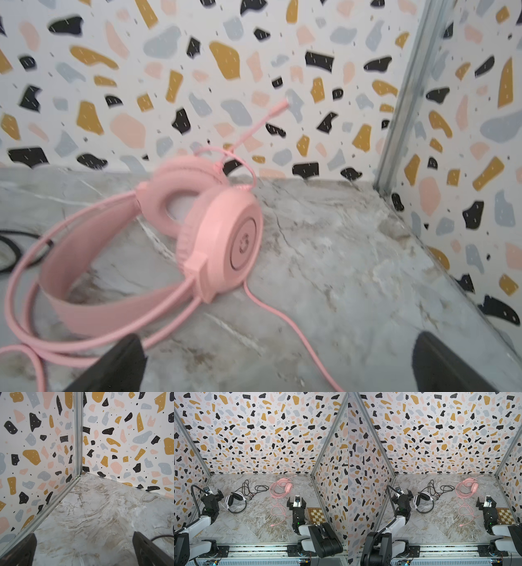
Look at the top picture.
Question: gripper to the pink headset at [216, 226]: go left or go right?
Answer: Left.

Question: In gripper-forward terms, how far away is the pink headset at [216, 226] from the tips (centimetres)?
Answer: Roughly 14.3 centimetres.

